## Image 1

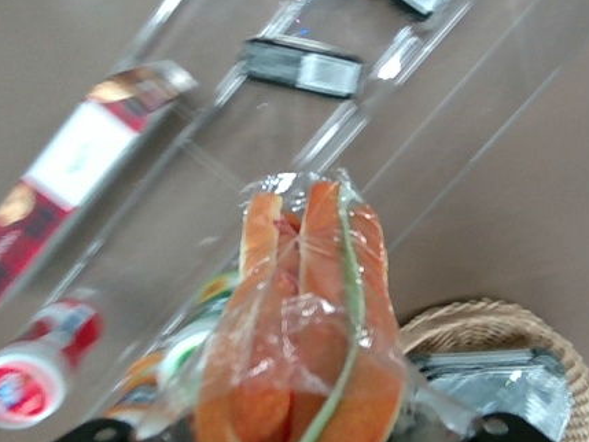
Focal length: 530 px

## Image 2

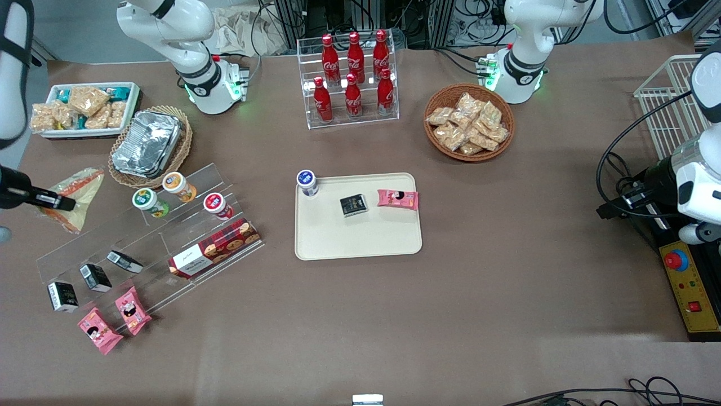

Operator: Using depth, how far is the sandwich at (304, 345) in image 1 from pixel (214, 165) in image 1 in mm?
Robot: About 399 millimeters.
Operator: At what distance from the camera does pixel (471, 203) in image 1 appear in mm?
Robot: About 496 millimeters.
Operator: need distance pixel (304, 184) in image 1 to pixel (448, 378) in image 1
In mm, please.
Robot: About 338 millimeters.
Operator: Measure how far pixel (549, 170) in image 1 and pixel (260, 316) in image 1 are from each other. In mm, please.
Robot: About 442 millimeters.
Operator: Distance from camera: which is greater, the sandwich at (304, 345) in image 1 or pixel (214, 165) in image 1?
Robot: Pixel (214, 165) in image 1.
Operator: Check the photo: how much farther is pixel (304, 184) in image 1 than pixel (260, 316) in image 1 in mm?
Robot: About 69 millimeters.
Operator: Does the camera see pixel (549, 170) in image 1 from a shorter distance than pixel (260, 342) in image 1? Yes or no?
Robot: No.
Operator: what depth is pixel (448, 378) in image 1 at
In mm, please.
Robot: About 463 millimeters.
